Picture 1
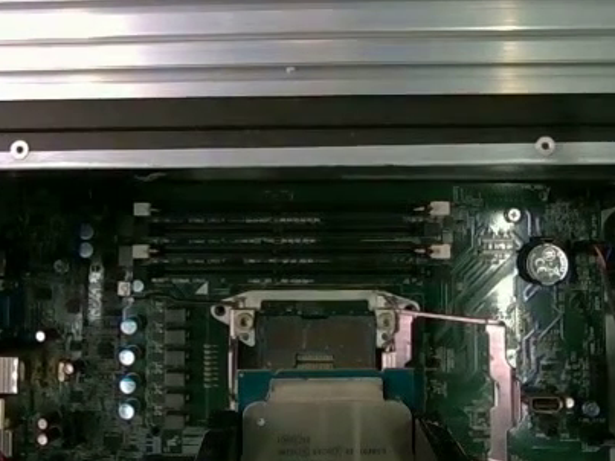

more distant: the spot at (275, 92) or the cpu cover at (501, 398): The spot at (275, 92).
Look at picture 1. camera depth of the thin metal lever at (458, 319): 302 mm.
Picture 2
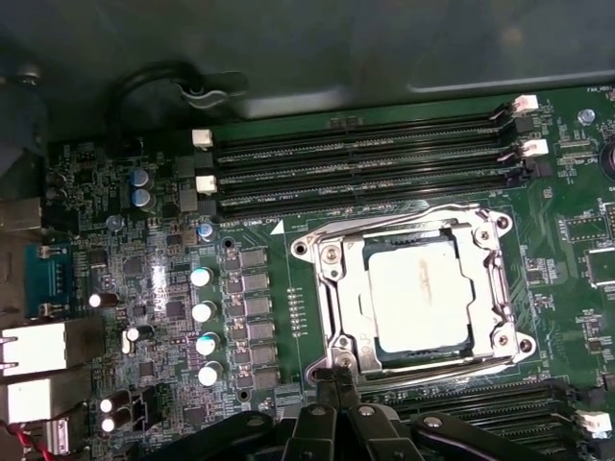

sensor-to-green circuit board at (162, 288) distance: 167 mm.
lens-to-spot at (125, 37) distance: 120 mm.
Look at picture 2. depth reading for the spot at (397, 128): 177 mm.
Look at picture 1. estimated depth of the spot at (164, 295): 301 mm.
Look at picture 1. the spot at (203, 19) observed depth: 323 mm.
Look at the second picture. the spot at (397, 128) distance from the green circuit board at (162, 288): 129 mm.
